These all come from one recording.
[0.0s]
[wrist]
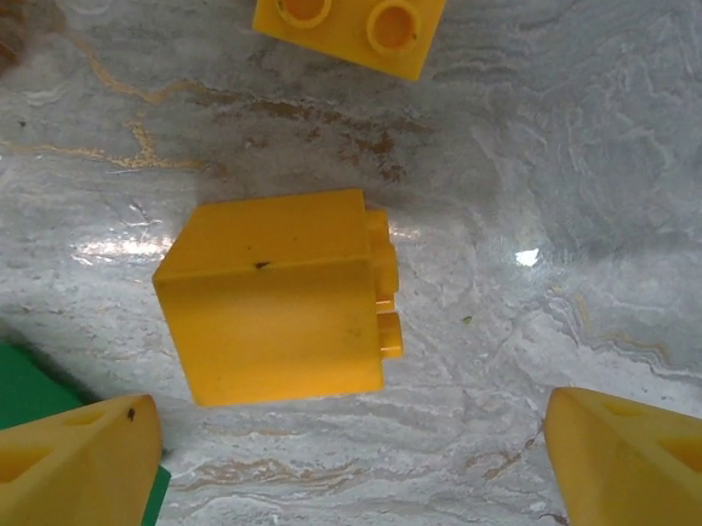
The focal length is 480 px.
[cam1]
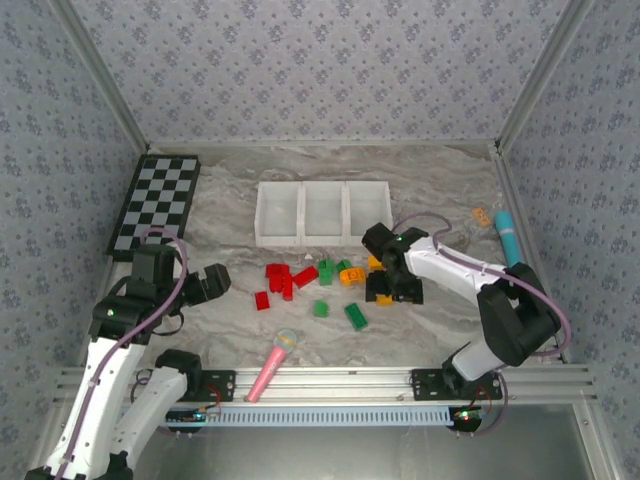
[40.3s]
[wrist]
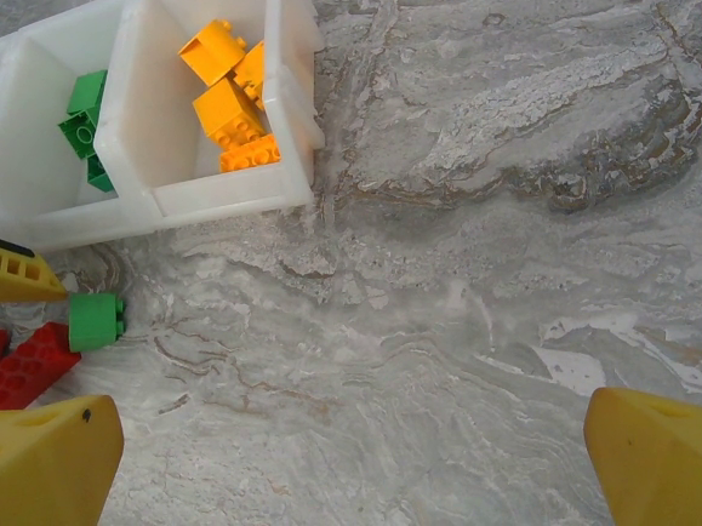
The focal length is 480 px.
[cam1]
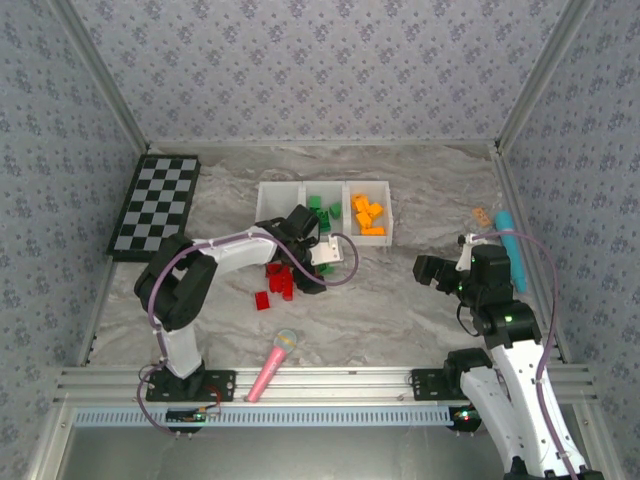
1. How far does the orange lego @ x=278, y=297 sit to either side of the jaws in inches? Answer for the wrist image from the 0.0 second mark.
Best guess: 0.5 inches left.
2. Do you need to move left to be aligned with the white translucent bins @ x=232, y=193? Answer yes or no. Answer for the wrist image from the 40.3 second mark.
Yes
